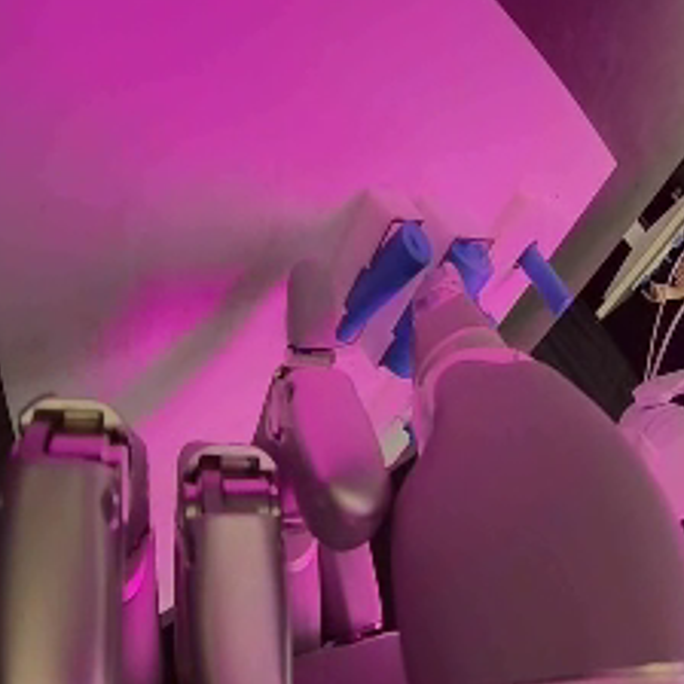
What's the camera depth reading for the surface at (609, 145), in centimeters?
25.9
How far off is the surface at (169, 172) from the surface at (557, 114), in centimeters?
18.6
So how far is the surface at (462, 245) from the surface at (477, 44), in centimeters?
6.5
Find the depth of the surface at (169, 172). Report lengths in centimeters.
9.3
